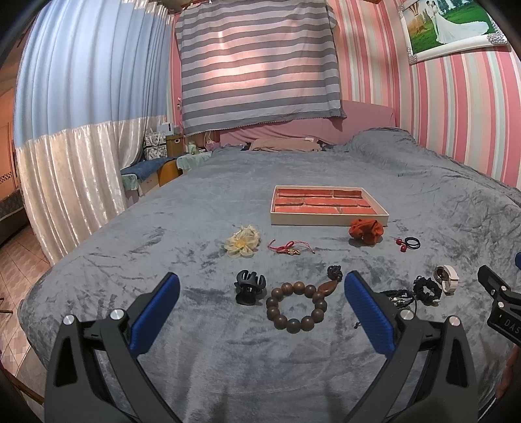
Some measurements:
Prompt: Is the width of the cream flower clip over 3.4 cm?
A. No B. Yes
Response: B

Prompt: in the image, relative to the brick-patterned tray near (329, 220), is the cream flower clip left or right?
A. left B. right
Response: A

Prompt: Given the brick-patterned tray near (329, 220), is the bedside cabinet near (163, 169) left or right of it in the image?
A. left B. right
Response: A

